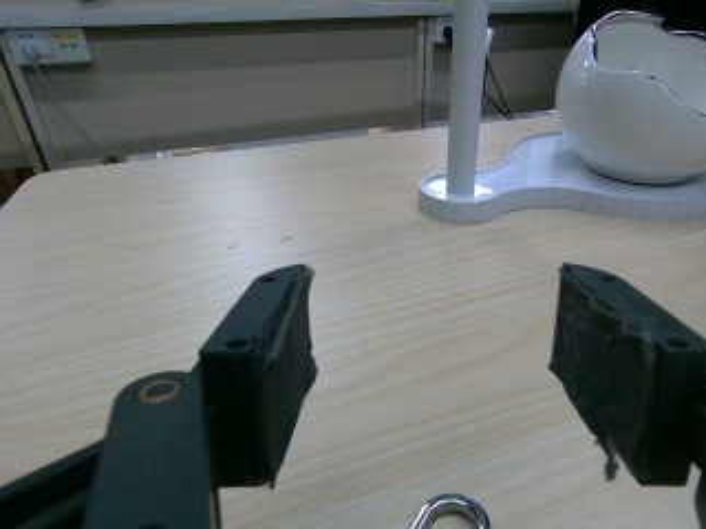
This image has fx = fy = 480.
Operator: What's the camera's distance to the white bowl? Use cm. Return JSON.
Robot: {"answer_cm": 27.5}
